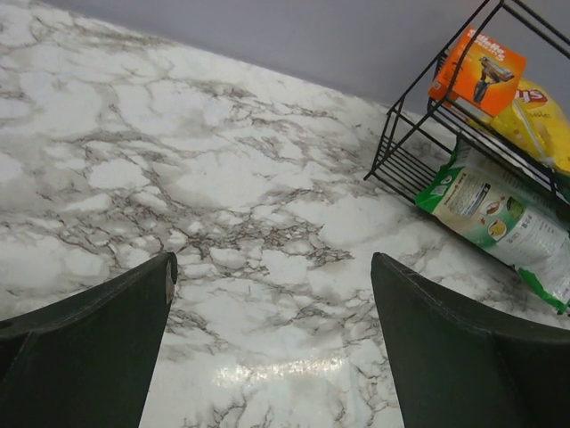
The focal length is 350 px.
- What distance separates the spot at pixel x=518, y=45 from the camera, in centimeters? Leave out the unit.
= 58.9
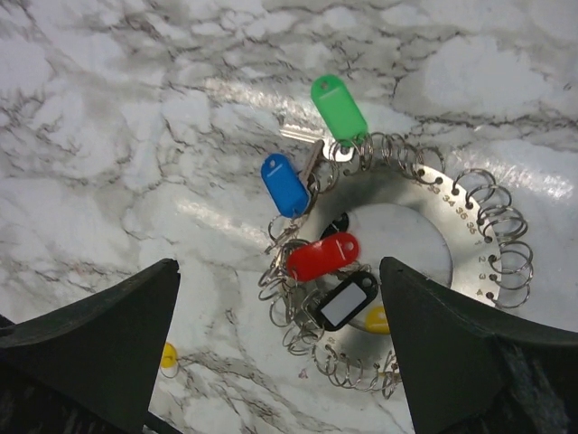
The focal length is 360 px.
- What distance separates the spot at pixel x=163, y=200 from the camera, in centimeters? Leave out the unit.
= 28.0
